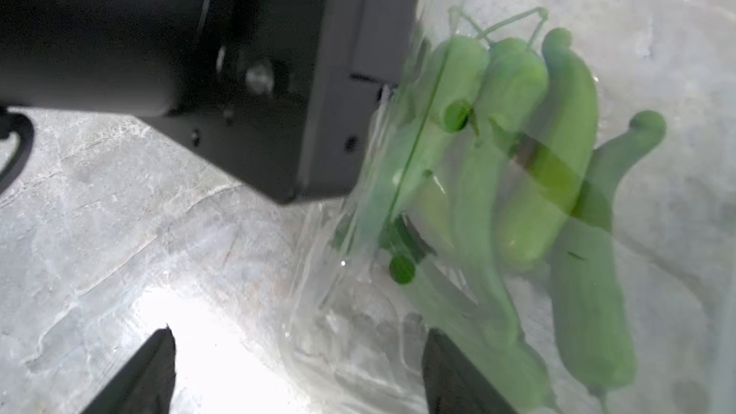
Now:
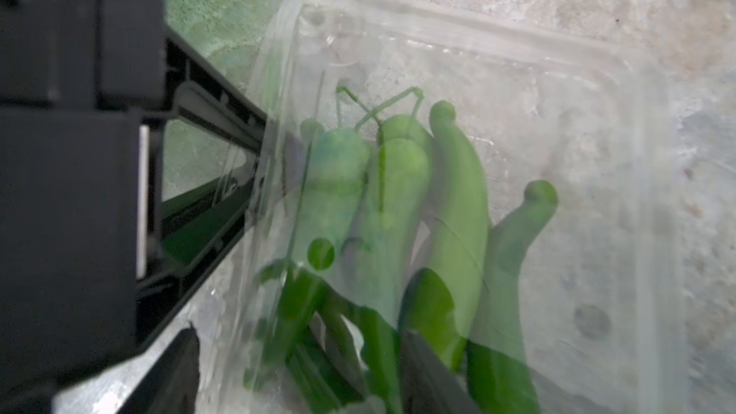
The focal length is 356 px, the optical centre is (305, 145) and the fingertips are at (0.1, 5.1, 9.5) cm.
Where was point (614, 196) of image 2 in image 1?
[717, 147]
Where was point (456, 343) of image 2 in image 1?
[546, 240]
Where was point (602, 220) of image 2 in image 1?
[699, 167]
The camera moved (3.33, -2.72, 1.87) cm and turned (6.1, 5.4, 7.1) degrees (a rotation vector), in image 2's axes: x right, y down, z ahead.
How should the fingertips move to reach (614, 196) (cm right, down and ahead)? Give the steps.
Same point in image 1: (717, 147)
Lens distortion: small
Without the rotation = (717, 147) rotated by (-6.1, -5.4, -7.1) degrees = (645, 139)
Shift in y = 139 - 196 = -57 px
Pixels from centre = 139 - 145 = -6 px
Depth = (focal length * move down - pixels from centre * move ahead) / shift = (356 * (-2.72) - (-6) * 1.87) / (-57) = (-968.32 - (-11.22)) / (-57) = -957.1 / (-57) = 16.8 cm
Right of the camera ~ 14.7 cm
Down from the camera ~ 2.3 cm
Offset = (right, down, depth) - fingertips = (14.7, 2.3, 16.8) - (0.1, 5.1, 9.5) = (14.6, -2.8, 7.3) cm
Between the fingers? no
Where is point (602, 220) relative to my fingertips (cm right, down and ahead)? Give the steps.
Same point in image 1: (699, 167)
Lens distortion: small
Without the rotation = (699, 167) rotated by (-6.1, -5.4, -7.1) degrees = (635, 159)
Shift in y = 159 - 220 = -61 px
Pixels from centre = 159 - 145 = 14 px
Depth = (focal length * move down - pixels from centre * move ahead) / shift = (356 * (-2.72) - 14 * 1.87) / (-61) = (-968.32 - 26.18) / (-61) = -994.5 / (-61) = 16.3 cm
Right of the camera ~ 13.7 cm
Down from the camera ~ 3.2 cm
Offset = (right, down, depth) - fingertips = (13.7, 3.2, 16.3) - (0.1, 5.1, 9.5) = (13.6, -1.9, 6.8) cm
Between the fingers? no
